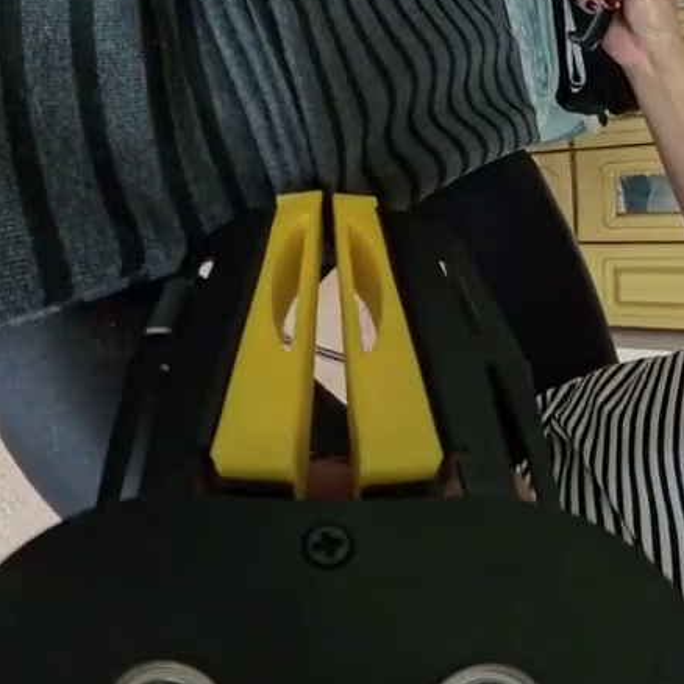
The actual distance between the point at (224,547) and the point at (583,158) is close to 1.929 meters.
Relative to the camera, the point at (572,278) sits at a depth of 0.492 meters.
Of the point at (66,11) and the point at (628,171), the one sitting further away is the point at (628,171).
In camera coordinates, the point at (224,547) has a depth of 0.056 meters.
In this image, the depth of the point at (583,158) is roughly 1.527 meters.
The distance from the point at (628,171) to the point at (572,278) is 1.435 meters.
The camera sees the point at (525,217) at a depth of 0.490 meters.
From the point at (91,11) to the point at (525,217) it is 0.495 meters.
